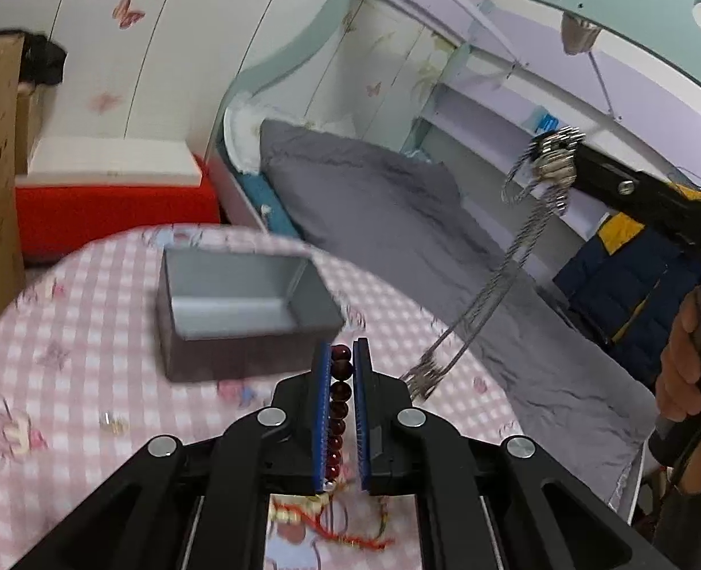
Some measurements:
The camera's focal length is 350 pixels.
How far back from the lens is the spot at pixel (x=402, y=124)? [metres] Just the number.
1.85
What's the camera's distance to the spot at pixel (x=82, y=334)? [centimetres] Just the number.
23
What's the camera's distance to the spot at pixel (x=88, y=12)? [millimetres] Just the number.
652
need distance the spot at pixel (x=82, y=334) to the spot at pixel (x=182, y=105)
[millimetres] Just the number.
1256
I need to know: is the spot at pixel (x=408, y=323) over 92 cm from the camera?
No.
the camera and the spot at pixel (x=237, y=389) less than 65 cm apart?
Yes.
